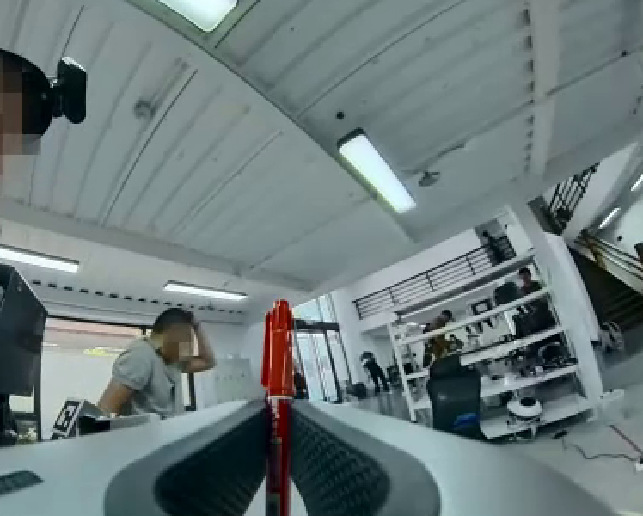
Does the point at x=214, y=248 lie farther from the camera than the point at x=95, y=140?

Yes.

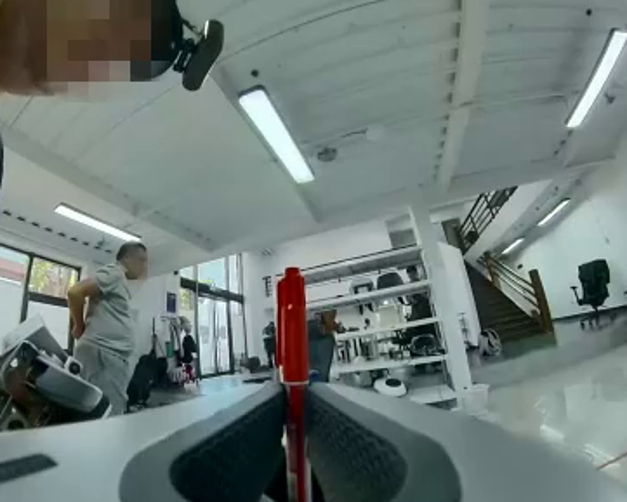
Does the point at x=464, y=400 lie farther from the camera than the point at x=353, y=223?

No.

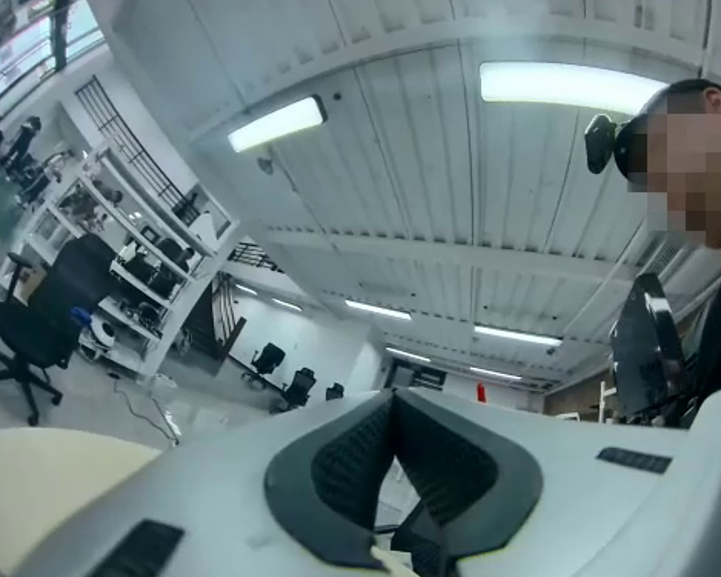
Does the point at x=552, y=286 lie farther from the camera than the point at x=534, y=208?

Yes.

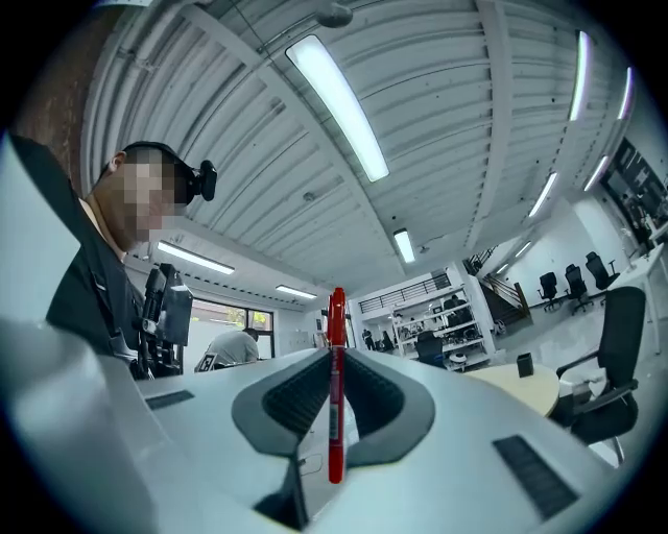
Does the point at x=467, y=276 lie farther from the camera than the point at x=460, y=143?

Yes.

